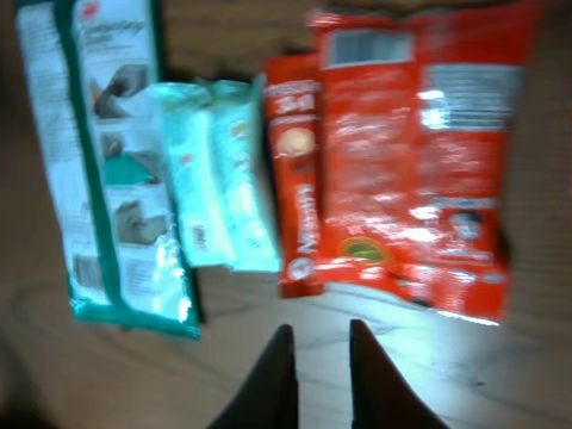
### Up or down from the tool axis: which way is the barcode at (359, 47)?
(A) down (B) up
(B) up

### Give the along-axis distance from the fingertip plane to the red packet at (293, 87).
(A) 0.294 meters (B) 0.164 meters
(B) 0.164 meters

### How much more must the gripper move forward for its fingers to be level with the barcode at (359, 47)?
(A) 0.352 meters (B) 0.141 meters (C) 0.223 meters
(B) 0.141 meters

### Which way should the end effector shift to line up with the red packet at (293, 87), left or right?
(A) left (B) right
(A) left

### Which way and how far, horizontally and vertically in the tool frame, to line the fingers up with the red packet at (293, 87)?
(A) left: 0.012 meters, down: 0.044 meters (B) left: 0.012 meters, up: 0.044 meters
(B) left: 0.012 meters, up: 0.044 meters

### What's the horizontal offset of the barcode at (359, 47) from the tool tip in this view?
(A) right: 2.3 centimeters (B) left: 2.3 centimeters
(A) right: 2.3 centimeters

